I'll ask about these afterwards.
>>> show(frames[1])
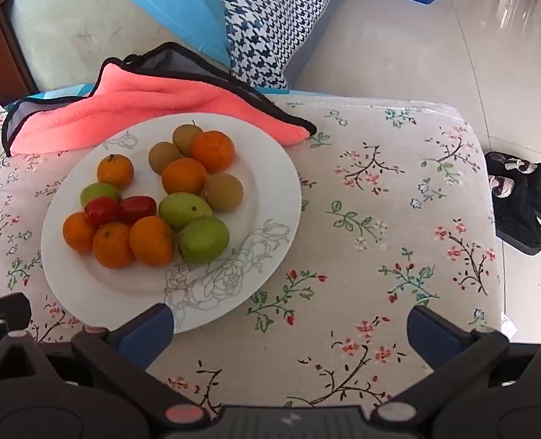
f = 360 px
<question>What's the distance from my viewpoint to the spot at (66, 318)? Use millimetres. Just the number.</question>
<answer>218</answer>
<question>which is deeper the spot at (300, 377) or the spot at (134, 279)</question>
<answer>spot at (134, 279)</answer>
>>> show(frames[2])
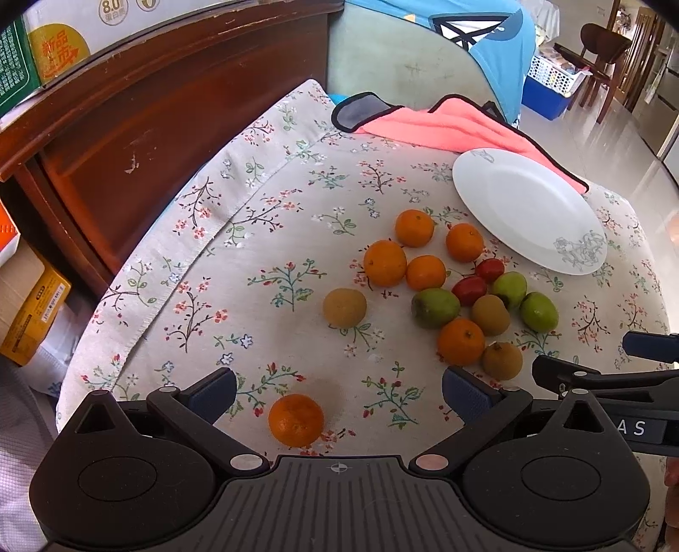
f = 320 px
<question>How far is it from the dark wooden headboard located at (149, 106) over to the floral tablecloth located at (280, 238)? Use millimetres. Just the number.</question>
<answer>163</answer>
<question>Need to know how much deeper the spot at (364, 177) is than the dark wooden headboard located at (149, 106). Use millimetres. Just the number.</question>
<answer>124</answer>
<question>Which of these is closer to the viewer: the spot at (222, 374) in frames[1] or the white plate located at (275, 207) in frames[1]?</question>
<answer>spot at (222, 374) in frames[1]</answer>
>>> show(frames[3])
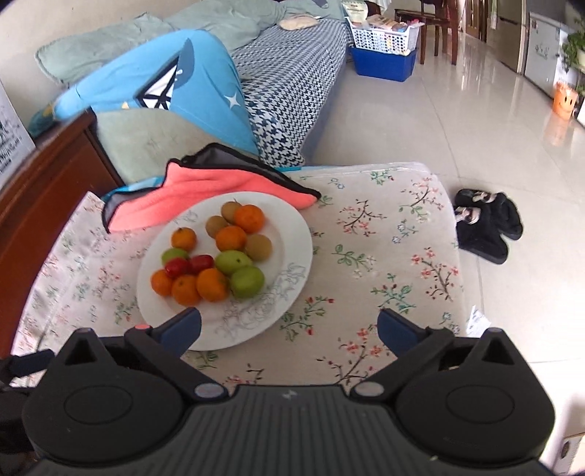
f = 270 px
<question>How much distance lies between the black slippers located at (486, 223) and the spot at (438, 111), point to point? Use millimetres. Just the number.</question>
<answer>826</answer>
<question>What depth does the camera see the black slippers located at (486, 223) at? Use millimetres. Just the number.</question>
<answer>547</answer>
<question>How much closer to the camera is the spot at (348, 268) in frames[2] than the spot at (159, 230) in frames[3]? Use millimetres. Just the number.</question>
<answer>111</answer>
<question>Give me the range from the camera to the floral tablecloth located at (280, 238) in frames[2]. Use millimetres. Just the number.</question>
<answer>261</answer>
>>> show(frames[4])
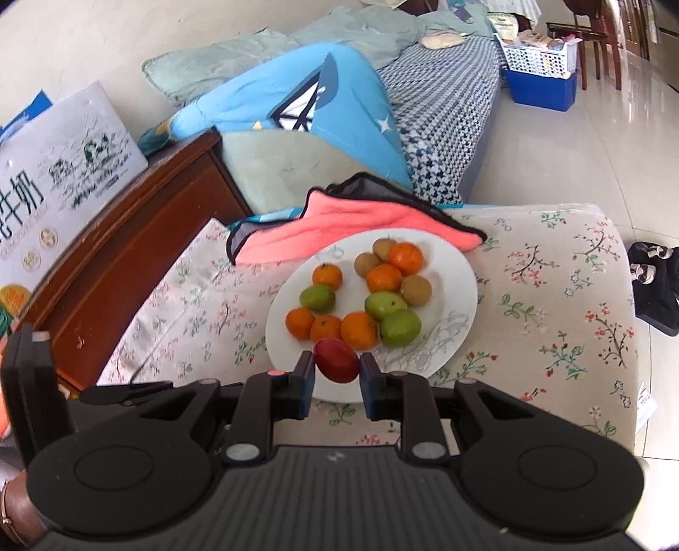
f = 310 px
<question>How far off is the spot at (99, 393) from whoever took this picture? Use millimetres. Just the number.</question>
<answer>181</answer>
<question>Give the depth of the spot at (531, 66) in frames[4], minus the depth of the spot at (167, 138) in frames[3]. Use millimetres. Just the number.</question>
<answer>639</answer>
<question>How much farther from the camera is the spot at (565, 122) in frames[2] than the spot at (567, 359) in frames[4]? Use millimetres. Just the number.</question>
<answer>1154</answer>
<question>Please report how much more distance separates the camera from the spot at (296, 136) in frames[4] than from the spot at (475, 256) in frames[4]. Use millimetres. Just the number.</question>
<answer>113</answer>
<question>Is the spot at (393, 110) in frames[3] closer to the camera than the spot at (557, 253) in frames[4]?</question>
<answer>no</answer>
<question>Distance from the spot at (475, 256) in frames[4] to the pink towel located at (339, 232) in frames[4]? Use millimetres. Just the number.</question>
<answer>166</answer>
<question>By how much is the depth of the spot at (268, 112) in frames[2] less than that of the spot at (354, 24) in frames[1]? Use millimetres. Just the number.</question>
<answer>840</answer>
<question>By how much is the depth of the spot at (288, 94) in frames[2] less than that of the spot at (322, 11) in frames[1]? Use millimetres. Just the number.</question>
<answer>493</answer>
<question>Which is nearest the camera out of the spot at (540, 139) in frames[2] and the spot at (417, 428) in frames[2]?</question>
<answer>spot at (417, 428) in frames[2]</answer>
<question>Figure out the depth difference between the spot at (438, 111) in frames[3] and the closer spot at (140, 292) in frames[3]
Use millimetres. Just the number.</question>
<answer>791</answer>
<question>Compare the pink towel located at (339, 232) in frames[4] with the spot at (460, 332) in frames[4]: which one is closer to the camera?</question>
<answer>spot at (460, 332) in frames[4]</answer>
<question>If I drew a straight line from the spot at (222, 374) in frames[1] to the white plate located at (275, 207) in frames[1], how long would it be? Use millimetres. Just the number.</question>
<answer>117</answer>
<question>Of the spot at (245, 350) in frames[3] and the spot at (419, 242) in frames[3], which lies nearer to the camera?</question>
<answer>spot at (245, 350) in frames[3]</answer>
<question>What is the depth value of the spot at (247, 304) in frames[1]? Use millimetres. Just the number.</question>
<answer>224</answer>
